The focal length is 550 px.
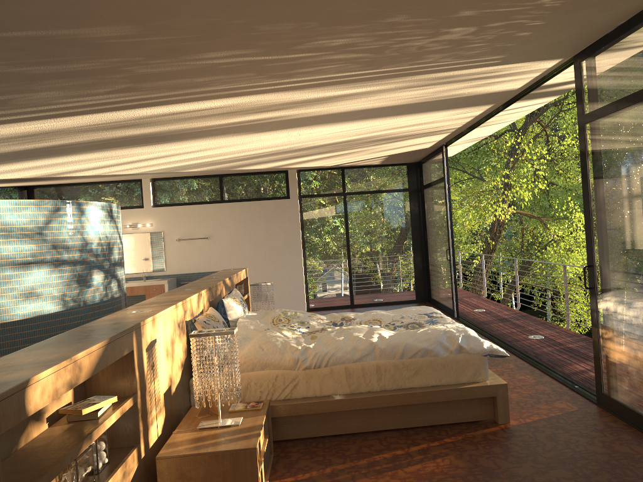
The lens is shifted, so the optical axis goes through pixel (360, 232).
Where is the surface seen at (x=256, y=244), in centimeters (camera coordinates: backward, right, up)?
(-950, -178, -20)

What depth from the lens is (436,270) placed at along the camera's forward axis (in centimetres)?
899

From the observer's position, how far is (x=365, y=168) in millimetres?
9762

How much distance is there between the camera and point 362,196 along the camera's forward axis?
9.76 meters

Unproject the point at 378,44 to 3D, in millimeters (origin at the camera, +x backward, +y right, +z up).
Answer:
(-2638, 89, 896)

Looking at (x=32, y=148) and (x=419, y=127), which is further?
(x=419, y=127)

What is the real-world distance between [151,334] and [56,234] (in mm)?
1659

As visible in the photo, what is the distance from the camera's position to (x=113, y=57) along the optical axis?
2.07 metres

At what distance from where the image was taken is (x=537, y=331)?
6594mm

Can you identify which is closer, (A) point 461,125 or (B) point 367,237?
(A) point 461,125

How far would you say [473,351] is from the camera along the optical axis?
12.4ft

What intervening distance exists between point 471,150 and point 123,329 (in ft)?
51.7

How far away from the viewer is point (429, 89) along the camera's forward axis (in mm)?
3931

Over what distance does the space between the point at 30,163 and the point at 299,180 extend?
634 centimetres

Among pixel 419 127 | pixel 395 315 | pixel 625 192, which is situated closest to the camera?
pixel 625 192

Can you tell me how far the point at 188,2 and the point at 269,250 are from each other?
25.9ft

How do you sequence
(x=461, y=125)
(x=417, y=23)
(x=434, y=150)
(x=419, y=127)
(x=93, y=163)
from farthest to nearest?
1. (x=434, y=150)
2. (x=461, y=125)
3. (x=419, y=127)
4. (x=93, y=163)
5. (x=417, y=23)

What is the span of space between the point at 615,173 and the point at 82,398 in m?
3.26

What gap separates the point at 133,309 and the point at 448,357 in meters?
2.04

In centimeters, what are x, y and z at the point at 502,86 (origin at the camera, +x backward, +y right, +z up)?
(-445, 114, 117)

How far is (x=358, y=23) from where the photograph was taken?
7.54 feet

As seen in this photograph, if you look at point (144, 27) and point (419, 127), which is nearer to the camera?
point (144, 27)

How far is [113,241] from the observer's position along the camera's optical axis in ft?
15.4
